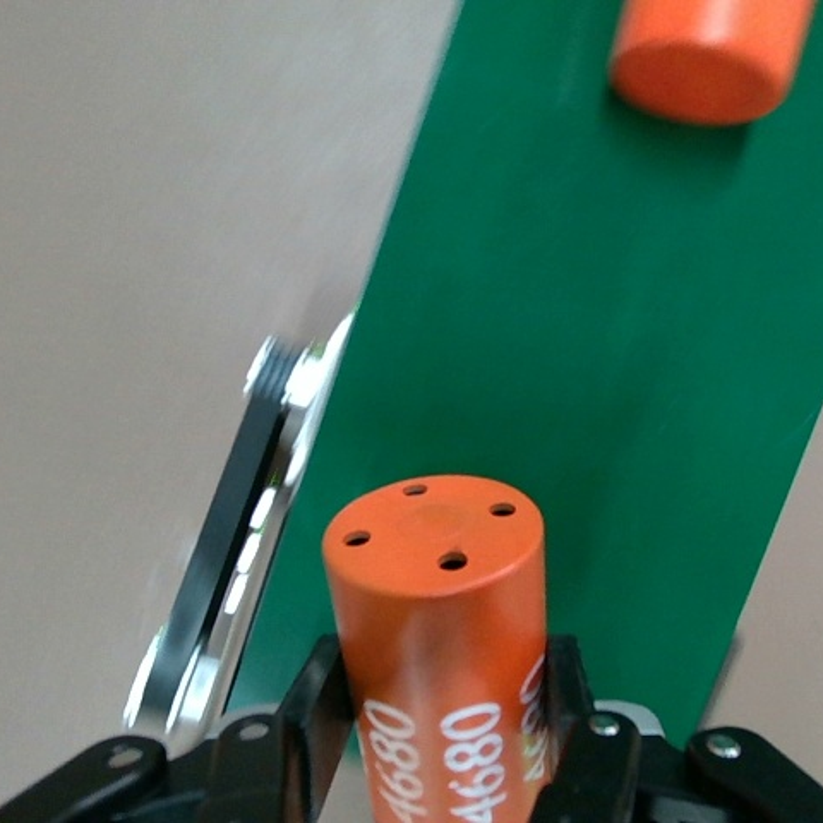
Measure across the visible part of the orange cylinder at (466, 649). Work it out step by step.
True size ≈ 4.3 cm
Edge pixels: (344, 659), (546, 644)
Size in pixels = √((546 − 344)² + (659 − 644)²) = 203 px
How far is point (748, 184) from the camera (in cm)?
19.9
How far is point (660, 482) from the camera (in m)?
0.21
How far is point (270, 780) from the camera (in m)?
0.10
